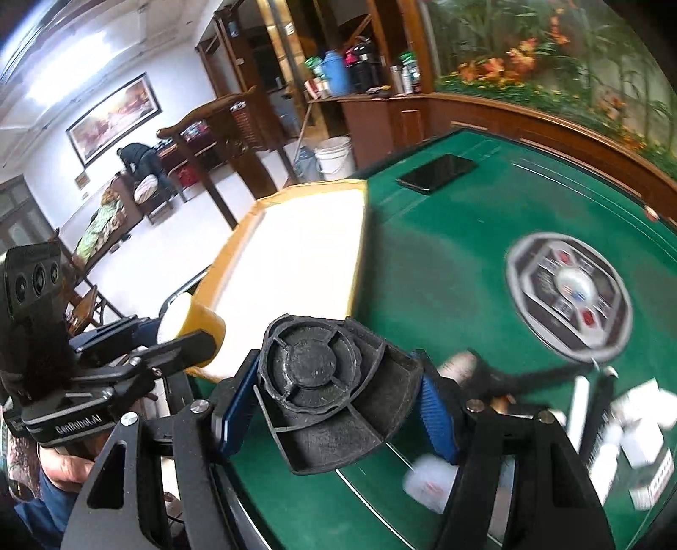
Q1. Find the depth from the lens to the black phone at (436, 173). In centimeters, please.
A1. Around 40.5 cm.

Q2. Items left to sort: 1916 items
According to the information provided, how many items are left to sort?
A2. 1916 items

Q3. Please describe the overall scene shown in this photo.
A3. The photo shows an indoor room with a large table that has a round control panel in its centre and carries a phone, a shallow white tray with a yellowish rim, and assorted small items. A gripper in the foreground holds a dark plastic piece, while a second gripper is visible at the left. Behind the table are a wooden chair, a counter with bottles, a framed picture and a panel decorated with plants and flowers.

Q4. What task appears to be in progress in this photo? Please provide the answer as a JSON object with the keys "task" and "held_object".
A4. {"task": "handling objects on and around a table with grippers", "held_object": "a dark plastic piece with a round, ribbed part"}

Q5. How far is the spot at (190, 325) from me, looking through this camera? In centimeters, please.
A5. Around 13.2 cm.

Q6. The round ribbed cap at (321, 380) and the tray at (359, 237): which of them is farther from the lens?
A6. The tray.

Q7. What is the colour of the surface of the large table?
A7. Green

